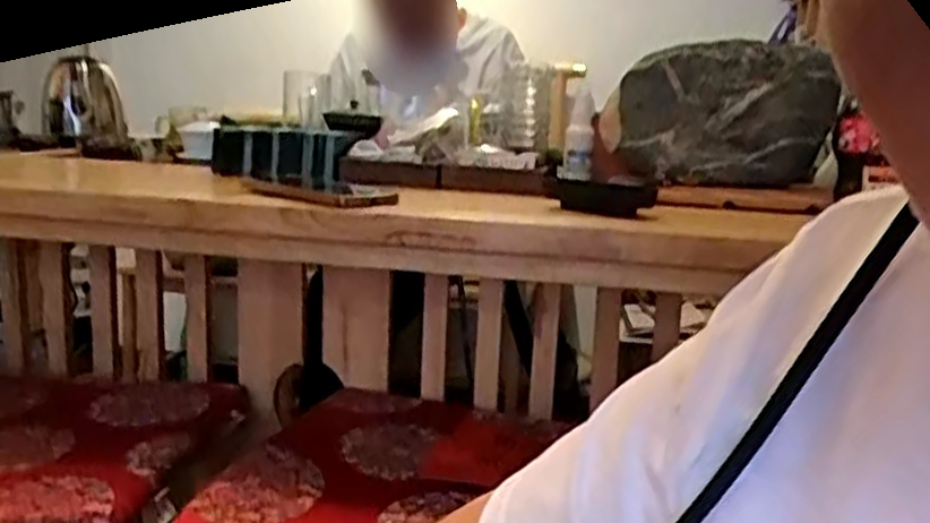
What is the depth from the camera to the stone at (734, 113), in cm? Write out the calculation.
Opposite edges: (603, 107), (836, 117)
Physical span across the view ≈ 27.2 cm
Span in pixels = √((836 - 603)² + (117 - 107)²) = 233 px
Focal length ≈ 850 px
Distance = focal length · physical span / span in pixels = 850 · 27.2 / 233 = 99.2 cm
